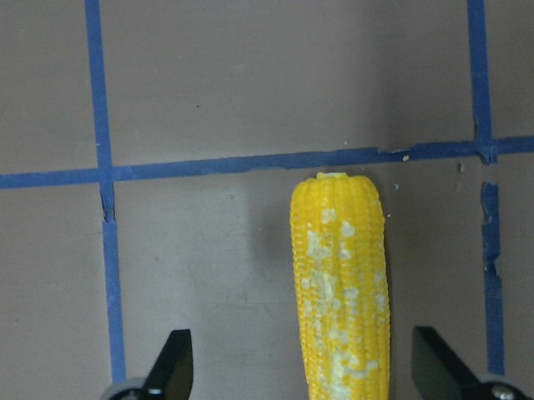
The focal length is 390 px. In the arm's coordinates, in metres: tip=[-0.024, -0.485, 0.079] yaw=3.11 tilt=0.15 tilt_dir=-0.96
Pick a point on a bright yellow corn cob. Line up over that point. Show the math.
Bright yellow corn cob: at (336, 210)
Going straight down, the gripper lands at: (301, 308)
Offset right in the image ≈ 0.019 m
Offset up in the image ≈ 0.054 m
Image right, in the arm's axes = (cos(yaw), sin(yaw)) = (cos(3.11), sin(3.11)) = (-1.000, 0.032)
Image up, in the arm's axes = (-sin(yaw), cos(yaw)) = (-0.032, -1.000)
Move = offset right × image right + offset up × image up = 0.019 × (-1.000, 0.032) + 0.054 × (-0.032, -1.000) = (-0.021, -0.053) m
Goal = tip + move = (-0.024, -0.485) + (-0.021, -0.053) = (-0.045, -0.538) m
Distance to move = √((-0.021)² + (-0.053)²) = 0.057 m
Lined up to begin with (within 0.02 m)? 0.057 ≥ 0.02, so no
